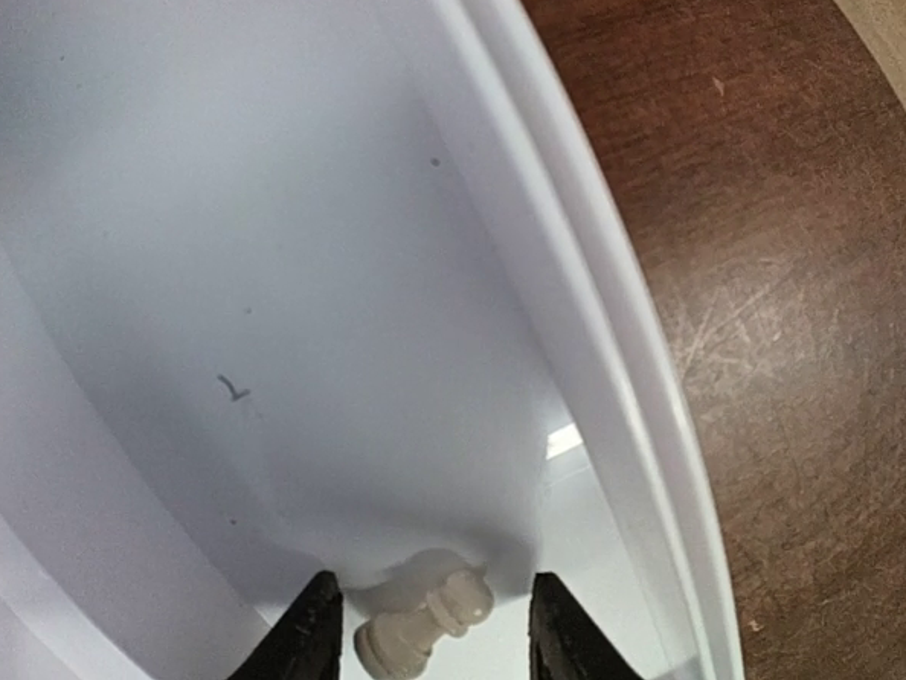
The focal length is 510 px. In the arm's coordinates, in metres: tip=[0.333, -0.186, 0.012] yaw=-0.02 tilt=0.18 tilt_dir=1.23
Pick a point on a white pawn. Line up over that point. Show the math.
White pawn: pixel (395, 642)
Where the gripper would land: (437, 596)
Gap right in the picture ≈ -0.009 m
Gap up in the picture ≈ -0.009 m
Picture right, in the arm's axes = (cos(yaw), sin(yaw)) = (cos(-0.02), sin(-0.02)) = (1.000, -0.020)
Picture up, in the arm's axes = (-sin(yaw), cos(yaw)) = (0.020, 1.000)
Move = gap right · picture right + gap up · picture up = -0.009 · (1.000, -0.020) + (-0.009) · (0.020, 1.000) = (-0.009, -0.009) m
Target = tip + move = (0.333, -0.186) + (-0.009, -0.009) = (0.324, -0.195) m
Distance to move = √((-0.009)² + (-0.009)²) = 0.013 m
Lined up before moving (within 0.02 m)? 0.013 < 0.02, so yes
